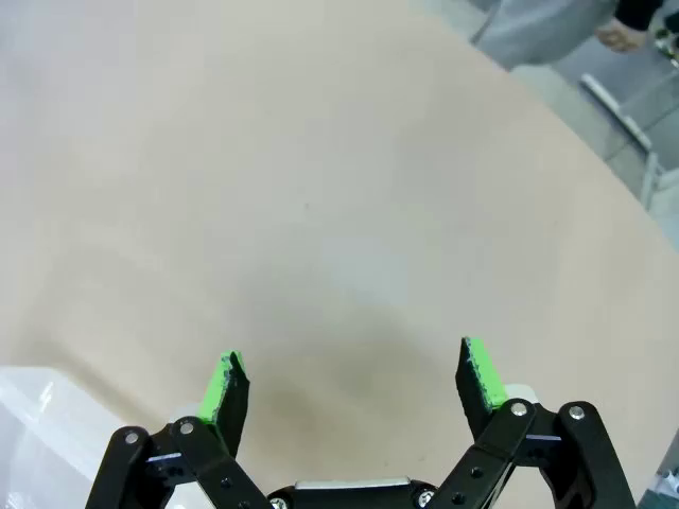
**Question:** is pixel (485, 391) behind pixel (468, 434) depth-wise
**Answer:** No

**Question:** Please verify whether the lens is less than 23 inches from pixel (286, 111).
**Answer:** Yes

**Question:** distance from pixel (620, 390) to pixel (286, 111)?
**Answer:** 14.7 inches

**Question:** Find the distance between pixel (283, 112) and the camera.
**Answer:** 10.1 inches

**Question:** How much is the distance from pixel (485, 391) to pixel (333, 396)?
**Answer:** 5.9 inches

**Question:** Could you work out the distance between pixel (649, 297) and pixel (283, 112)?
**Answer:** 14.7 inches

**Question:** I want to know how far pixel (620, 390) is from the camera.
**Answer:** 10.8 inches

